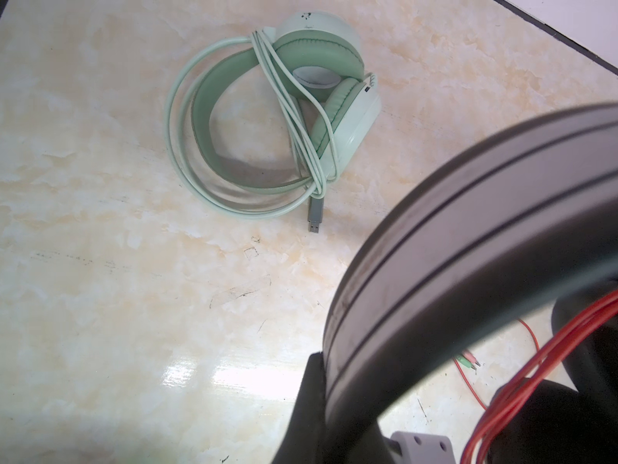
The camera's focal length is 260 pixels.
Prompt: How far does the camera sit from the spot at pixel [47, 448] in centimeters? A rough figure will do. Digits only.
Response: 27

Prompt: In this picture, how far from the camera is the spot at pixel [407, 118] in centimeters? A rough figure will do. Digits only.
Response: 36

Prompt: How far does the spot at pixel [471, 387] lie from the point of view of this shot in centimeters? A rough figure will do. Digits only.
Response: 35

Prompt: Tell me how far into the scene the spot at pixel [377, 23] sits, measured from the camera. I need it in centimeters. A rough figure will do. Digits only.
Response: 35

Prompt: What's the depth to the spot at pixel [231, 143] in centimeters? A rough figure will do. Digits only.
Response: 31

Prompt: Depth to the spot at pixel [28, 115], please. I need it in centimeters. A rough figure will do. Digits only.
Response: 27

